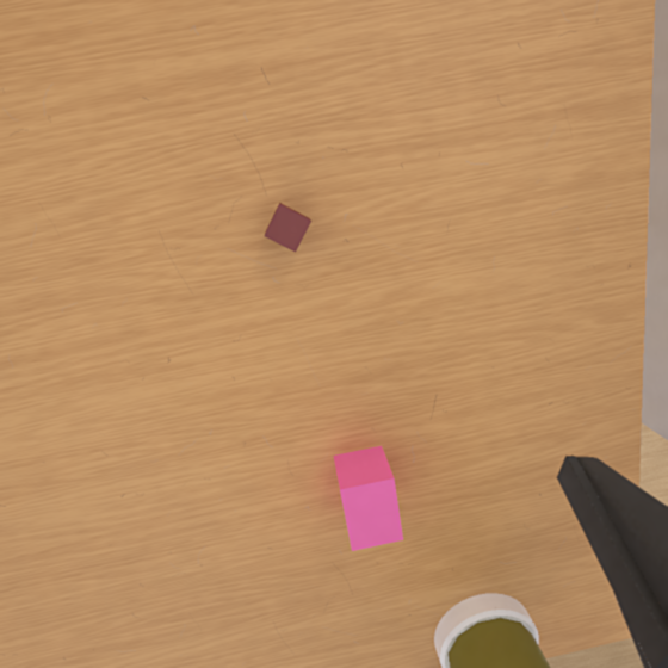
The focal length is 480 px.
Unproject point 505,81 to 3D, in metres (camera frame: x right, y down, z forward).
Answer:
(0.106, -0.157, 0.298)

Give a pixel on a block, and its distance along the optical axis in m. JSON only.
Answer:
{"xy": [369, 498], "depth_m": 0.330}

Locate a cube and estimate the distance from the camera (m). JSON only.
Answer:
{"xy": [288, 227], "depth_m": 0.289}

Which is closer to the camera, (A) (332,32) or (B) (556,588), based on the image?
(A) (332,32)

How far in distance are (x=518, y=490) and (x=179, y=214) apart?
0.335 metres

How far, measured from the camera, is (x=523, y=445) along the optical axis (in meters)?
0.381

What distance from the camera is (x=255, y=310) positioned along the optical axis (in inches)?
12.79

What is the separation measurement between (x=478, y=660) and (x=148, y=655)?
0.274m

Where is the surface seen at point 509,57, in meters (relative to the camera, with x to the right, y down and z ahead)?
(0.108, -0.169, 0.294)

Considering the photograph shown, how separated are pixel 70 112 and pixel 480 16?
247 millimetres

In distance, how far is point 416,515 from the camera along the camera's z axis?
1.283ft

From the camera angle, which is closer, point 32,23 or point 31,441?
point 32,23

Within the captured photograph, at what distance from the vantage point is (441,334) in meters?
0.345

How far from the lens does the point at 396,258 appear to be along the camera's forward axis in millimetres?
324

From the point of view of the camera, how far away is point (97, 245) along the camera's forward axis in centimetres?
30.1

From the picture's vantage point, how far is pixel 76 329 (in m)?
0.316

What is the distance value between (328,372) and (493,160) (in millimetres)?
180

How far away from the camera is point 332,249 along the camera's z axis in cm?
31.8

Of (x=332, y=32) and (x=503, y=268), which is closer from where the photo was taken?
(x=332, y=32)
